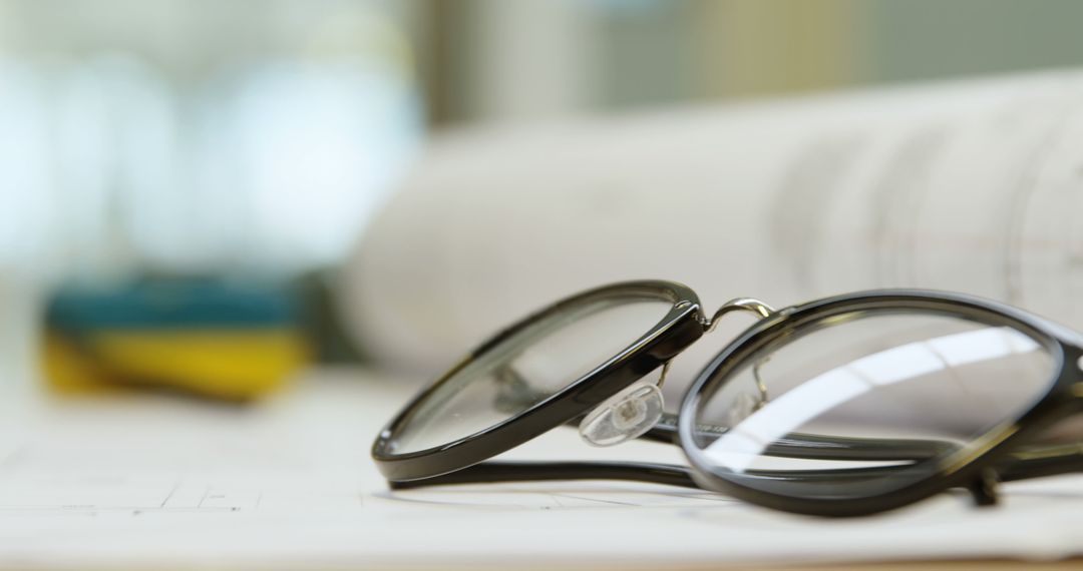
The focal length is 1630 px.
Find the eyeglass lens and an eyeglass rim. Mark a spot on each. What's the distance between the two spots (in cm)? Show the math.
Eyeglass lens: pixel (865, 403), depth ≈ 21.3 cm
Eyeglass rim: pixel (557, 404), depth ≈ 21.7 cm
Difference in the image plane ≈ 4.0 cm
Depth difference = 21.7 - 21.3 = 0.4 cm
Distance = √(difference in the image plane² + depth difference²) = √(4.0² + 0.4²) = 4.0 cm
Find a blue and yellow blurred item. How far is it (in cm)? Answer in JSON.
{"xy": [174, 337], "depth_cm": 41.8}
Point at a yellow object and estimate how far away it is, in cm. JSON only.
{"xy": [176, 362], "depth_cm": 41.8}
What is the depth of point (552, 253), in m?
0.37
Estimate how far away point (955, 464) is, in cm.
19.7
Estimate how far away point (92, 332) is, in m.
0.43
